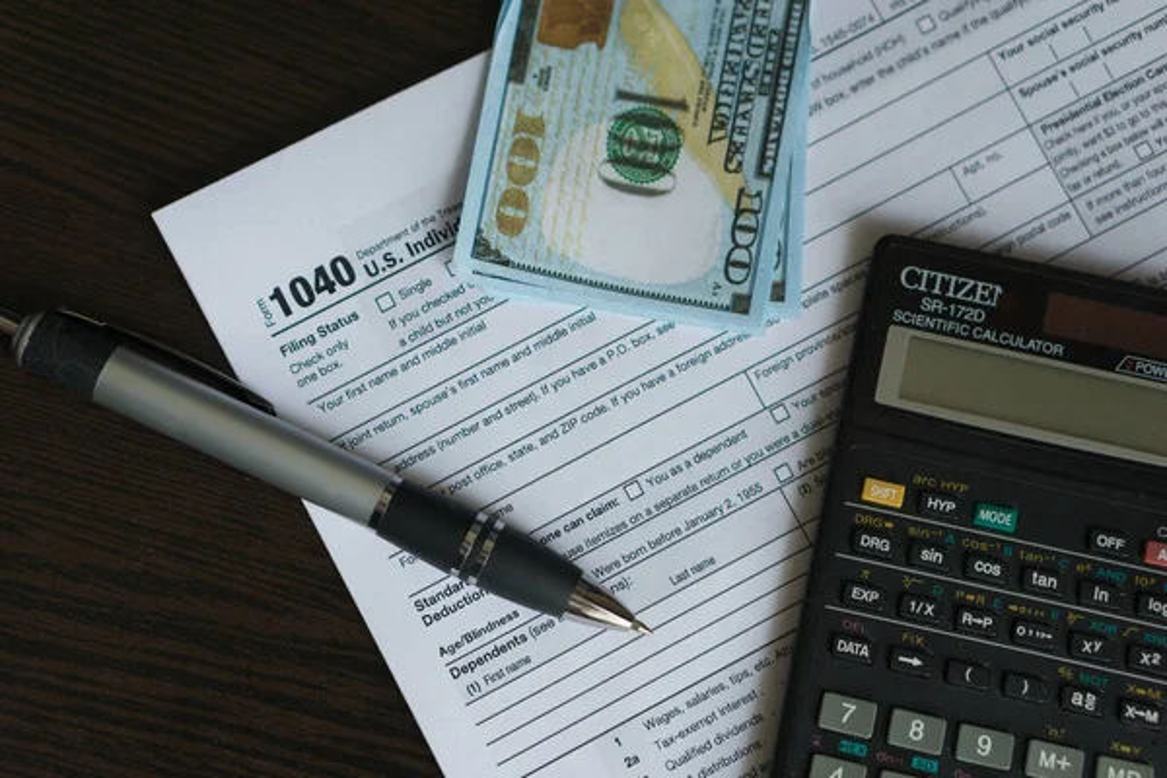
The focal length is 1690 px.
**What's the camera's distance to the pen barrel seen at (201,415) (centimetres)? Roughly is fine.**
The depth is 34 centimetres.

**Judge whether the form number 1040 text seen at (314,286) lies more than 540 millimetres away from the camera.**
no

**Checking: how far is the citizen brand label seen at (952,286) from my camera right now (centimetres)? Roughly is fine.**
The depth is 34 centimetres.

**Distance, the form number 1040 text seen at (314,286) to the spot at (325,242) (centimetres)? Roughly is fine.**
About 1 centimetre apart.

